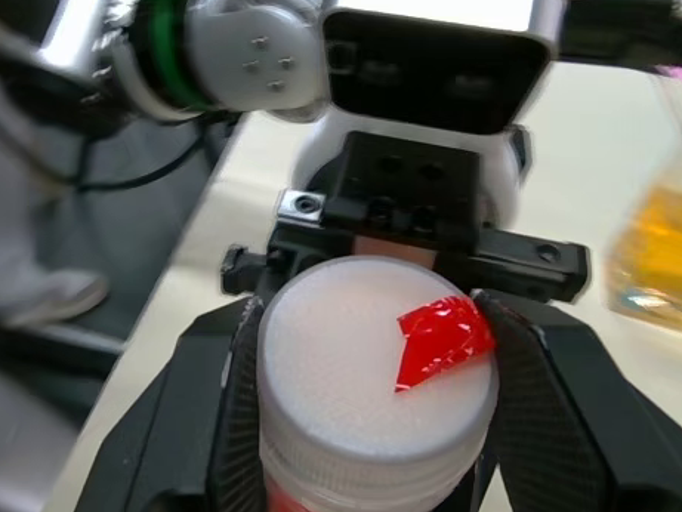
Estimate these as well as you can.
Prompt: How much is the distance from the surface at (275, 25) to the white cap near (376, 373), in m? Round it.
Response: Straight line: 0.16 m.

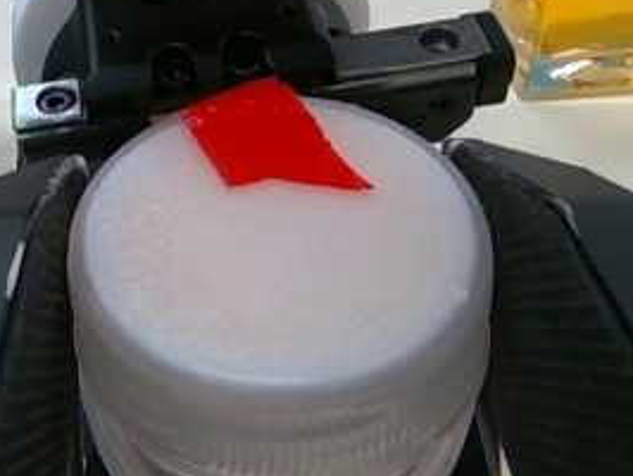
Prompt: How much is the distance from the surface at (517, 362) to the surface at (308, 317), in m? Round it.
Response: Straight line: 0.02 m.

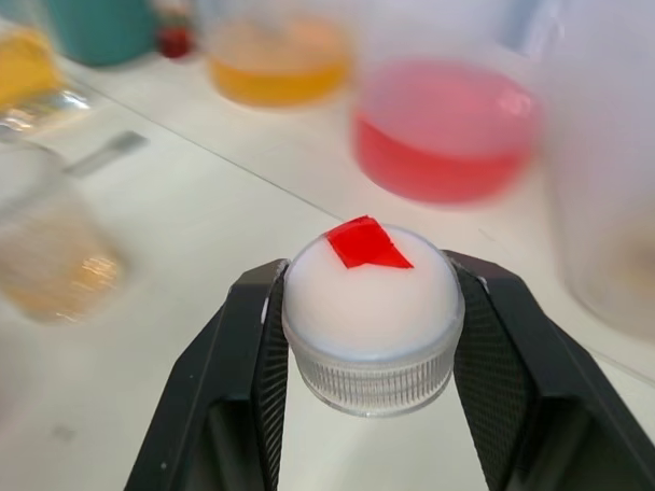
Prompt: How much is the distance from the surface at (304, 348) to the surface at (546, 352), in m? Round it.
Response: Straight line: 0.04 m.

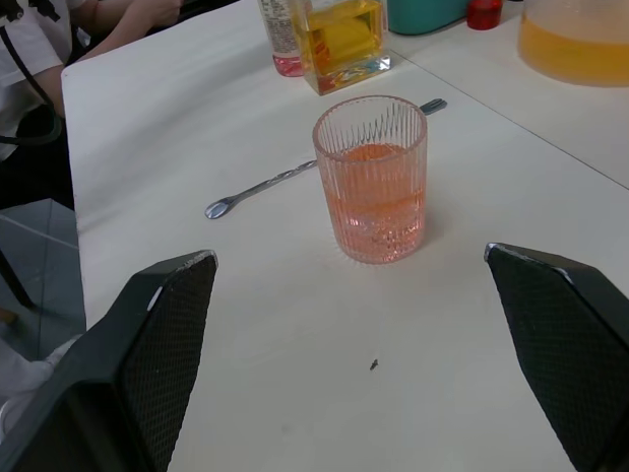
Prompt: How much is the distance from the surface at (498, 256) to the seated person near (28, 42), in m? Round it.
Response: Straight line: 1.01 m.

